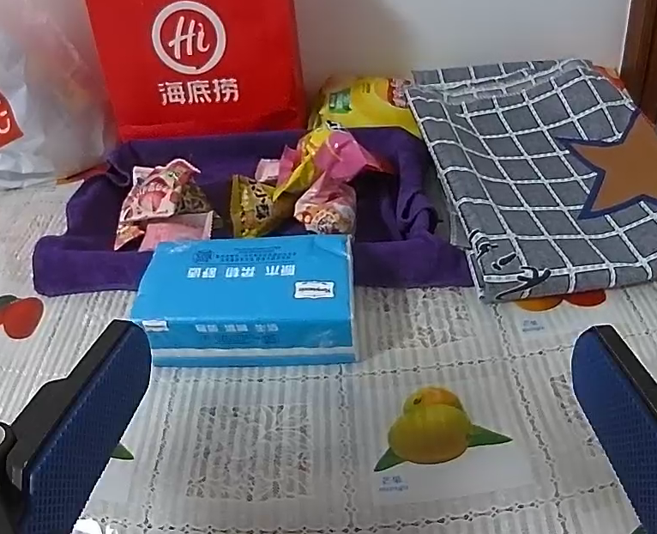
Operator: Is it the case that the spot at (579, 453) lies farther from the camera than the spot at (238, 39)?
A: Yes B: No
Robot: B
Operator: Roughly how far is the spot at (579, 453) from the spot at (525, 418) in the actual scene?
A: 1.1 inches B: 0.4 inches C: 0.7 inches D: 1.8 inches
Robot: D
Operator: What is the distance between the camera and the spot at (431, 500)?
A: 18.8 inches B: 11.5 inches C: 30.9 inches D: 7.0 inches
Robot: B
Operator: What's the length of the vector from the spot at (351, 527) to the spot at (431, 500)?
A: 0.9 inches B: 2.0 inches C: 4.1 inches
Robot: B
Operator: Any idea how far the spot at (238, 39) is from the spot at (565, 476)?
A: 32.6 inches B: 54.5 inches C: 19.5 inches
Robot: C
Operator: The spot at (377, 471) — depth?
A: 12.2 inches B: 17.2 inches
Robot: A
Operator: Please report the distance between the lens and the spot at (351, 527).
A: 20.1 inches B: 11.2 inches
Robot: B
Operator: At what distance from the camera does the spot at (565, 476) appear?
A: 11.3 inches B: 23.6 inches
Robot: A
